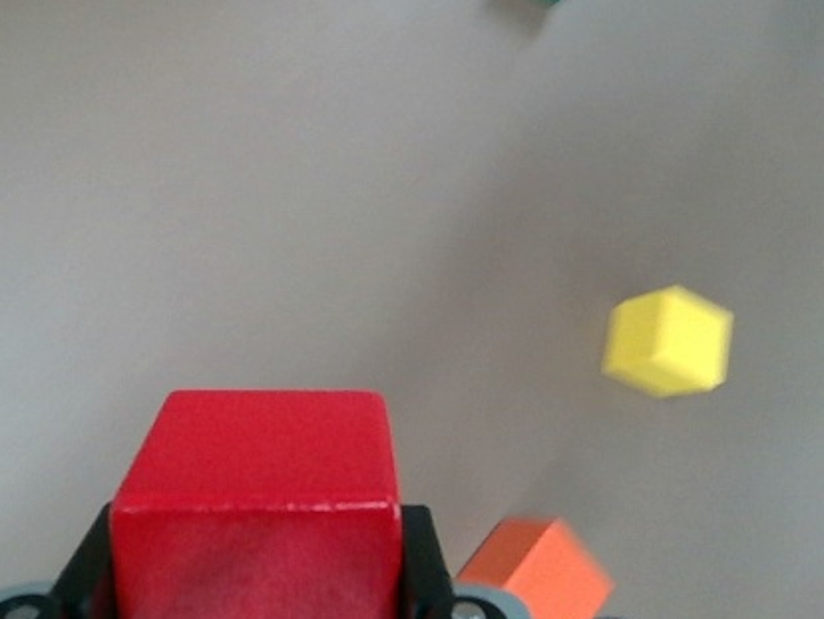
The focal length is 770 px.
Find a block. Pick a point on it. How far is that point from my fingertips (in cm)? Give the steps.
Where the fingertips would meet: at (264, 544), depth ≈ 16.4 cm
Block: at (255, 504), depth ≈ 13.0 cm
Ahead = object depth − fingertip depth = 13.0 − 16.4 = -3.4 cm
Right of the fingertips ≈ 0.1 cm
Down from the fingertips ≈ -2.0 cm
Distance = √(ahead² + right² + down²) = √((-3.4)² + 0.1² + (-2.0)²) = 3.9 cm
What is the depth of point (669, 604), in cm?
48.3
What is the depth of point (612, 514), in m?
0.49
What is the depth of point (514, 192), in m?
0.53
